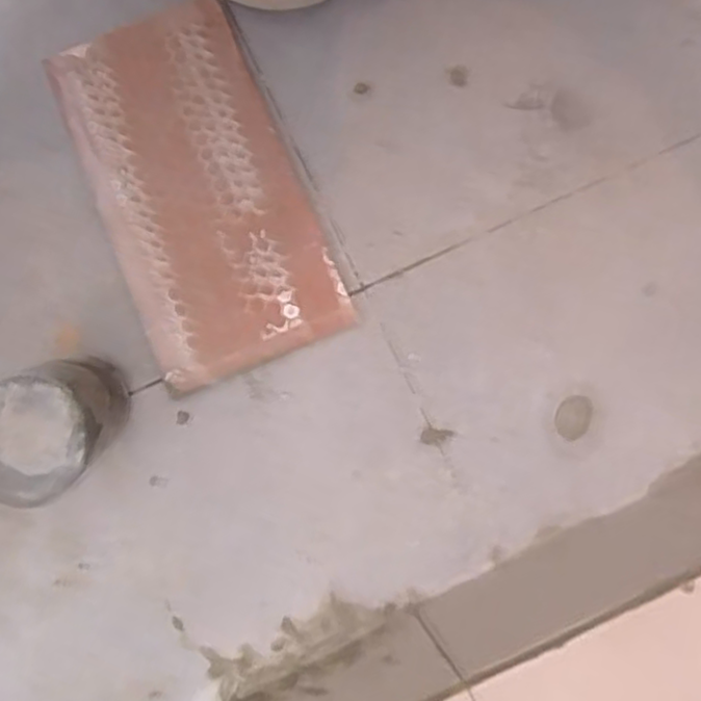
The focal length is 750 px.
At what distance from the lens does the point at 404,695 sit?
447mm

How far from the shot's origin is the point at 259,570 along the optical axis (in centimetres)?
50.3

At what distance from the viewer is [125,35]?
46.8cm

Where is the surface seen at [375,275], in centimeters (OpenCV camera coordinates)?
(1.3, -5.5, 51.5)

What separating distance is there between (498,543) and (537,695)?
0.109 metres

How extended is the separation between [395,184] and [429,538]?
227 millimetres

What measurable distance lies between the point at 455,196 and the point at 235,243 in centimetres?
15.4

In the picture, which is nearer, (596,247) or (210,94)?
(210,94)

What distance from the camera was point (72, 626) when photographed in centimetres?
48.2

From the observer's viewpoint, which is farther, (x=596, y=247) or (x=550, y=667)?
(x=596, y=247)

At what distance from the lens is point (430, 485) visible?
52.5 centimetres

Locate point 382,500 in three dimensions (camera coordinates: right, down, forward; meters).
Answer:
(0.013, 0.087, 0.519)

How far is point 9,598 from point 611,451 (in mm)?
389

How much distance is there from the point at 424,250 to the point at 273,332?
0.386 feet

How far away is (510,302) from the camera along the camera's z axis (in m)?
0.534

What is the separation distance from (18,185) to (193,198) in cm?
12.3

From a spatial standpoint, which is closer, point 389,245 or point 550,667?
point 550,667

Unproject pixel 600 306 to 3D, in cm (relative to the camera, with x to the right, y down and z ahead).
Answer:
(15.9, -3.8, 54.6)

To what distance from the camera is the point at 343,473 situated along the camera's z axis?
1.682 ft

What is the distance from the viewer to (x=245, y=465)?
0.500 metres

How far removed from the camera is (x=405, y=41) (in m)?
0.512
